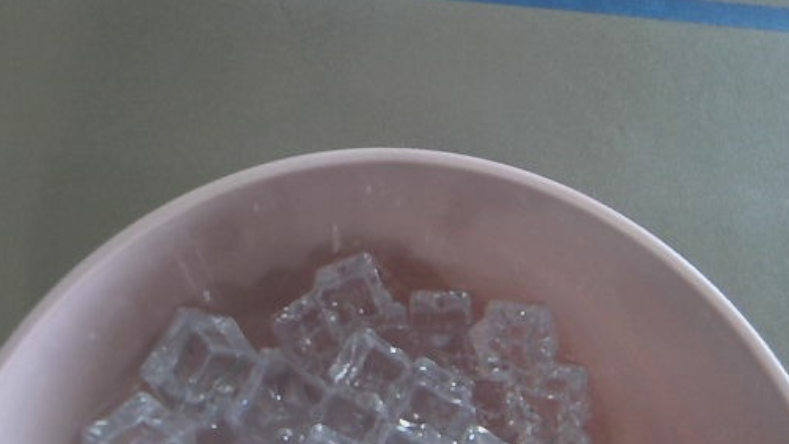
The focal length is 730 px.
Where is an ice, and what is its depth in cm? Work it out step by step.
Location: (199, 362)
Opposite edges: (171, 406), (230, 318)
Apparent size = sqrt((230 - 171)**2 + (406 - 318)**2) = 106 px
Physical size ~ 3.1 cm
Depth = focal length * physical size / apparent size = 730 * 3.1 / 106 = 21.3 cm
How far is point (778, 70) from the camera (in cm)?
28.7
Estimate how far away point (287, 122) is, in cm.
27.3
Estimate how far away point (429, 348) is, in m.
0.223
